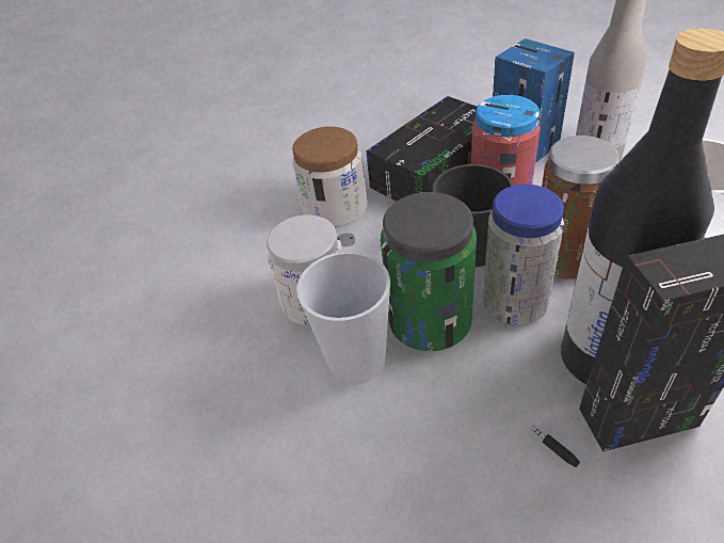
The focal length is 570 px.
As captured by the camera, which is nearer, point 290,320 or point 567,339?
point 567,339

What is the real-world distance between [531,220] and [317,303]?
0.200 m

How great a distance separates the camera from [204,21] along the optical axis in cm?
120.2

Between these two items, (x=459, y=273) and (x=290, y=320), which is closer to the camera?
(x=459, y=273)

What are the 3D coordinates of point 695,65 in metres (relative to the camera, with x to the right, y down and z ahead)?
(0.187, -0.115, 0.317)

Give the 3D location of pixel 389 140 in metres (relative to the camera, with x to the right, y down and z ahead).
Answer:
(0.035, -0.164, 0.714)

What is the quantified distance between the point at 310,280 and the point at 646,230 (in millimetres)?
267

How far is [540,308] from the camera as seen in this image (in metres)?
0.550

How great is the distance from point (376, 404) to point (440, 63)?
66.3 centimetres

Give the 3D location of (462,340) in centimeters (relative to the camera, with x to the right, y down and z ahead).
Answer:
(9.8, 6.8, 56.2)

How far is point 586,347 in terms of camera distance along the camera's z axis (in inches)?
19.10

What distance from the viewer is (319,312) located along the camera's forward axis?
0.526 m

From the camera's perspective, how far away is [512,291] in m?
0.530

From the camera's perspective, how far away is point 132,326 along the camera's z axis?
24.32 inches

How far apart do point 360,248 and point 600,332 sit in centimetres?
29.3

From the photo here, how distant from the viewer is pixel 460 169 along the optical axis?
0.632 metres

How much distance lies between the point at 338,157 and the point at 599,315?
1.054 feet

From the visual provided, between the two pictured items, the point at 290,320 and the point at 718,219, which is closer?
the point at 718,219

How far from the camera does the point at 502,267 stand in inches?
20.30

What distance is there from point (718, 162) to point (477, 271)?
268 mm

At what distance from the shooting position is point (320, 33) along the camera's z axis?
1103 millimetres
